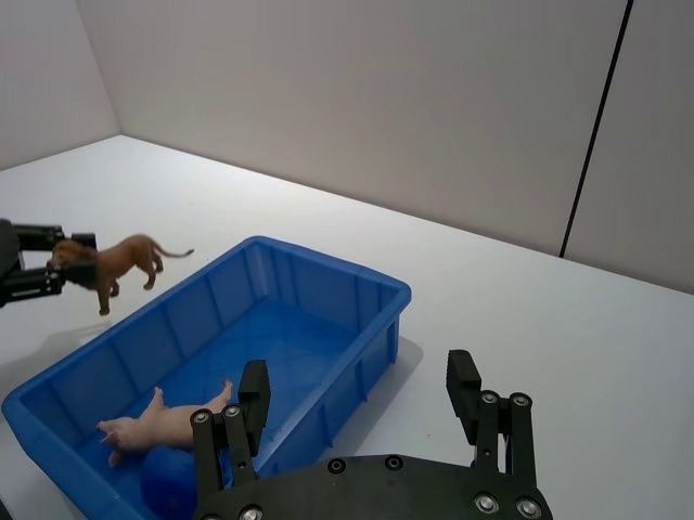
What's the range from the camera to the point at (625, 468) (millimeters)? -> 286 millimeters.
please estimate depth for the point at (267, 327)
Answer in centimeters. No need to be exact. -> 42 centimeters.
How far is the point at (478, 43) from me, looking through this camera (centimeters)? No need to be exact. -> 44 centimeters.
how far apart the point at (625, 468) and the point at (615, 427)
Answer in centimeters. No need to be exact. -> 3 centimeters.
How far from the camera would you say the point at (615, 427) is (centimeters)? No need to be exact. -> 31 centimeters.
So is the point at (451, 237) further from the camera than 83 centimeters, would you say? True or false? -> False.
